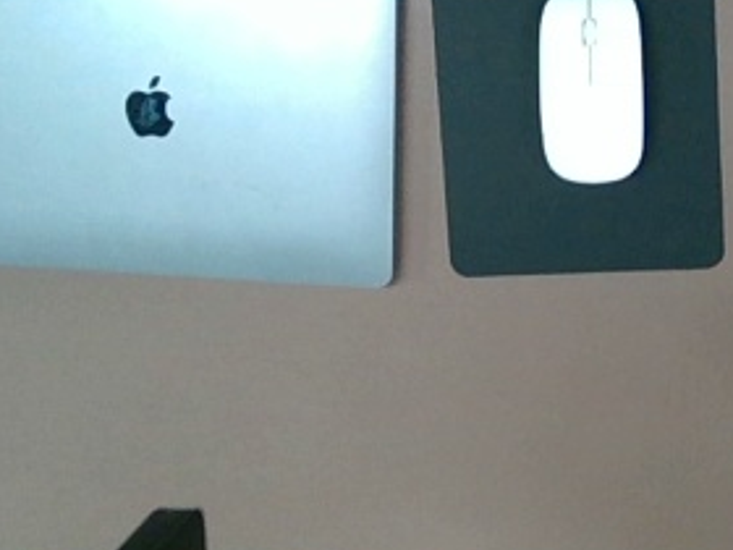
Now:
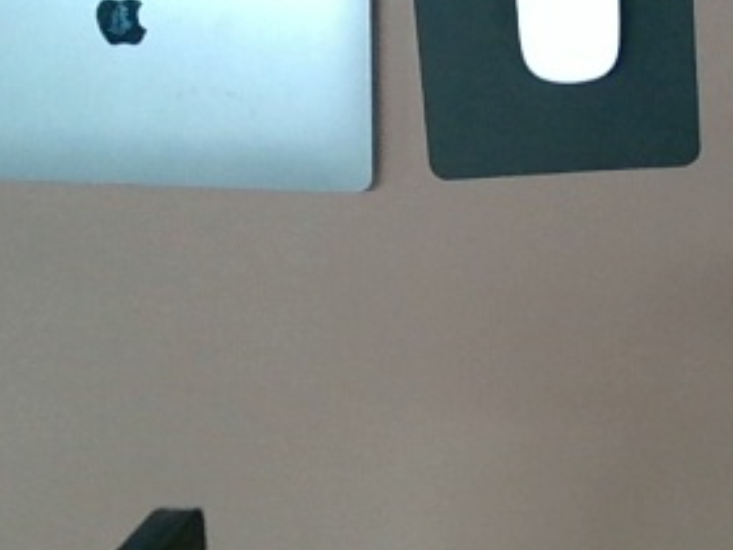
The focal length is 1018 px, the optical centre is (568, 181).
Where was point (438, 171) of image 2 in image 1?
[459, 268]
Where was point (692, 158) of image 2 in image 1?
[716, 260]
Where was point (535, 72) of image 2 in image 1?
[557, 172]
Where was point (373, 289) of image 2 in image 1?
[390, 385]
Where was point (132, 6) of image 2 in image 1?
[160, 99]
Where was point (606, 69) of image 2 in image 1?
[629, 170]
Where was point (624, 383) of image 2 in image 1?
[643, 488]
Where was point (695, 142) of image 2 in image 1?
[719, 245]
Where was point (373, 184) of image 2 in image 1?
[393, 280]
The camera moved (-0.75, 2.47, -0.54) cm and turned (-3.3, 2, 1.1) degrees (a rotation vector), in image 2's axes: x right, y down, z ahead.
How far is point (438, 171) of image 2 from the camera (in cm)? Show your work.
Match in image 1: (459, 268)
Lens distortion: small
Without the rotation = (459, 268) rotated by (3.3, -2, -1.1) degrees = (424, 212)
Parallax in y = 212 - 171 = 41 px
Pixels from centre = 212 - 181 = 31 px
Depth = (focal length · move down - pixels from centre · move ahead) / parallax = (1018 · 2.47 - 31 · (-0.54)) / 41 = (2514.46 - (-16.74)) / 41 = 2531.2 / 41 = 61.7 cm
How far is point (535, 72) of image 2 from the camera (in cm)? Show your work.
Match in image 1: (557, 172)
Lens distortion: small
Without the rotation = (557, 172) rotated by (3.3, -2, -1.1) degrees = (521, 114)
Parallax in y = 114 - 72 = 42 px
Pixels from centre = 114 - 181 = -67 px
Depth = (focal length · move down - pixels from centre · move ahead) / parallax = (1018 · 2.47 - (-67) · (-0.54)) / 42 = (2514.46 - 36.18) / 42 = 2478.28 / 42 = 59.0 cm
